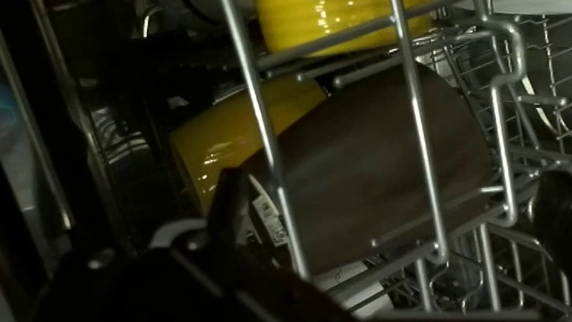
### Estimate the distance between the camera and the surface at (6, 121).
16.9 cm.

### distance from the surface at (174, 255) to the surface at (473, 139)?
18.1 cm.

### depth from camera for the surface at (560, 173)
14.9 cm.

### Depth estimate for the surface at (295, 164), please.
25.0 cm.

